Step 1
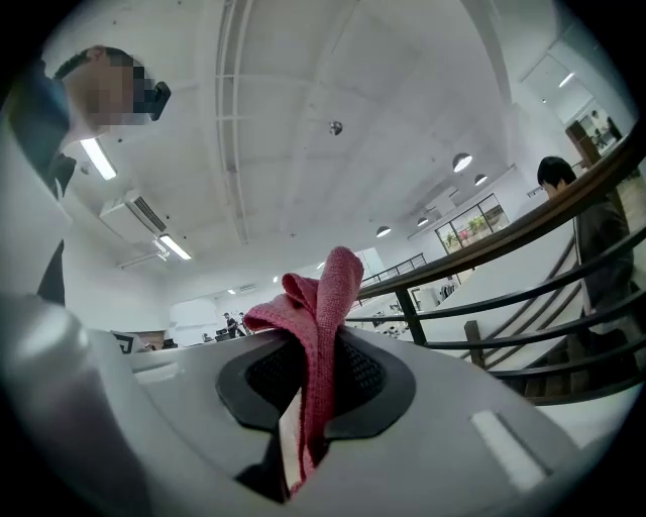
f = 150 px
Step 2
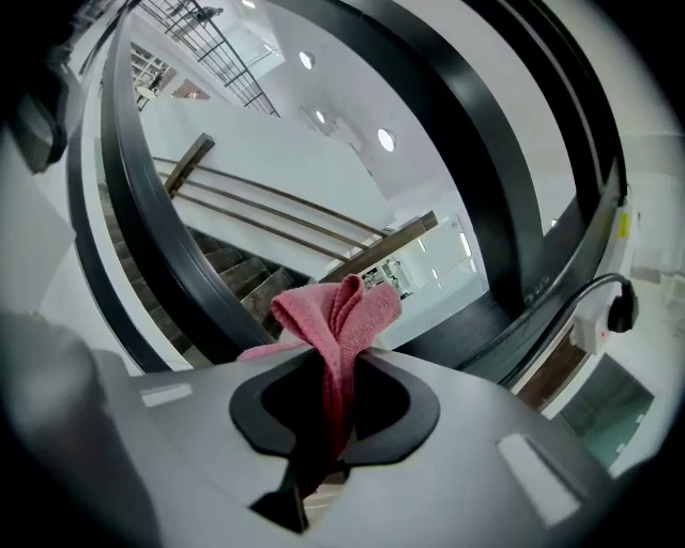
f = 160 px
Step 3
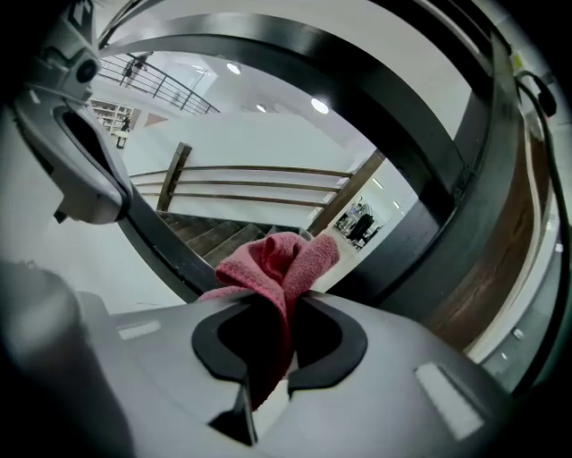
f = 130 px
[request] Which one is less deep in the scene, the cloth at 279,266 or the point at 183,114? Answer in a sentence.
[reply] Comparing how far the cloth at 279,266 and the point at 183,114 are from the camera, the nearer is the cloth at 279,266.
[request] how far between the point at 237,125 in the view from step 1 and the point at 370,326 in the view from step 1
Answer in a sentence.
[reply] As the crow flies, the point at 237,125 in the view from step 1 to the point at 370,326 in the view from step 1 is 617 centimetres.
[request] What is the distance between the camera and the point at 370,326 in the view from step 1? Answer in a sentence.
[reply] The estimated depth of the point at 370,326 in the view from step 1 from the camera is 490 centimetres.
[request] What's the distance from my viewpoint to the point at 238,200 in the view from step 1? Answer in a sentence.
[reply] The distance between the lens and the point at 238,200 in the view from step 1 is 284 centimetres.
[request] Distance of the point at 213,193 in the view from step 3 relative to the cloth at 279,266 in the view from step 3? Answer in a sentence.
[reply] In the real scene, the cloth at 279,266 in the view from step 3 and the point at 213,193 in the view from step 3 are separated by 169 centimetres, point to point.
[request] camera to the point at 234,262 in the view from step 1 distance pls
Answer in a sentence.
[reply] The point at 234,262 in the view from step 1 is at a depth of 418 centimetres.
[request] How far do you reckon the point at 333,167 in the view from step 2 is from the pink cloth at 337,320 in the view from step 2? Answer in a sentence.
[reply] The actual distance between the point at 333,167 in the view from step 2 and the pink cloth at 337,320 in the view from step 2 is close to 146 centimetres.
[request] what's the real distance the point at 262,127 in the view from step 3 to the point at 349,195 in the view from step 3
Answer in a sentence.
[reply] Measured point to point, the point at 262,127 in the view from step 3 and the point at 349,195 in the view from step 3 are 116 centimetres apart.
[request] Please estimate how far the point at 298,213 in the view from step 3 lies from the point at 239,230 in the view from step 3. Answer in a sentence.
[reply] The 3D distance between the point at 298,213 in the view from step 3 and the point at 239,230 in the view from step 3 comes to 66 centimetres.
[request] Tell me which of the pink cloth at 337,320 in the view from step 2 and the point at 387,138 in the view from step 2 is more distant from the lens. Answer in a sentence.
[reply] Of the pink cloth at 337,320 in the view from step 2 and the point at 387,138 in the view from step 2, the one sitting further away is the point at 387,138 in the view from step 2.
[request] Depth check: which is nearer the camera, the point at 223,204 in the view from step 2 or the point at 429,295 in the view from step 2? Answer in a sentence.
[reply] Between the point at 223,204 in the view from step 2 and the point at 429,295 in the view from step 2, the one more in the foreground is the point at 223,204 in the view from step 2.
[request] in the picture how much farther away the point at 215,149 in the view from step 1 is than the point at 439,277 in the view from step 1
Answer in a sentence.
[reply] The range offset of the point at 215,149 in the view from step 1 beyond the point at 439,277 in the view from step 1 is 113 centimetres.
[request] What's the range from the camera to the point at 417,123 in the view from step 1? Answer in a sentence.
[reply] From the lens, the point at 417,123 in the view from step 1 is about 244 centimetres away.
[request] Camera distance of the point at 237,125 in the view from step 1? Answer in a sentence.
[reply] In camera coordinates, the point at 237,125 in the view from step 1 has a depth of 154 centimetres.
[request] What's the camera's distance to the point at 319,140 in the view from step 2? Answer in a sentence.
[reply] The range from the camera to the point at 319,140 in the view from step 2 is 120 centimetres.
